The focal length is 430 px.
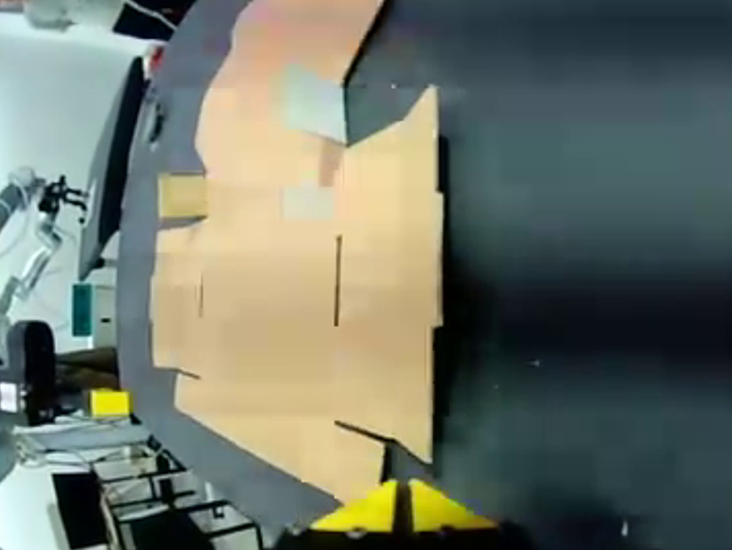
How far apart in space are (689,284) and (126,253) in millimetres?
789

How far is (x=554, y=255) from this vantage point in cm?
13.2

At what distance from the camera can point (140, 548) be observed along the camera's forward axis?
196.0 centimetres

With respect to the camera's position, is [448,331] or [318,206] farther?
[318,206]

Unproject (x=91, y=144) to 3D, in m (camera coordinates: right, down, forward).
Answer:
(-2.148, -1.065, 2.756)

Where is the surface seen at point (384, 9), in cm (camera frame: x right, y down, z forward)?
(0.8, -15.2, 21.2)

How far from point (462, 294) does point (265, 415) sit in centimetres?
16.4

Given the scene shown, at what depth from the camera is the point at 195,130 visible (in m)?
0.435

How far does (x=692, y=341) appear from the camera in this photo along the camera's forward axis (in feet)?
0.311

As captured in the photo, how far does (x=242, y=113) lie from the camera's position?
33.0 centimetres

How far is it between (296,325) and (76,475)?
2.008 meters

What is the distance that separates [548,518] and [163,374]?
0.450m

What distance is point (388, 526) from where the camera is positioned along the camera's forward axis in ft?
0.245

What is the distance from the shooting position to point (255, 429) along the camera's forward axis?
0.881 ft

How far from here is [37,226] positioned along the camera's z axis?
1653 millimetres

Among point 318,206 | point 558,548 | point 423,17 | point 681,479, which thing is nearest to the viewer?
point 681,479

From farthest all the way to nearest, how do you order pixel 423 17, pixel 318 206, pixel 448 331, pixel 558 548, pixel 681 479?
1. pixel 318 206
2. pixel 423 17
3. pixel 448 331
4. pixel 558 548
5. pixel 681 479

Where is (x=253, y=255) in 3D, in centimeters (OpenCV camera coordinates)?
(-7.7, -1.4, 28.6)

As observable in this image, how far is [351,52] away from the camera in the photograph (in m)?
0.223

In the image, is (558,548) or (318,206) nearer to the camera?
(558,548)

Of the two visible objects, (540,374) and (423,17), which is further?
(423,17)

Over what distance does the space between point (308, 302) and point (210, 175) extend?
207 millimetres

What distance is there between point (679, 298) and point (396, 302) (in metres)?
0.111
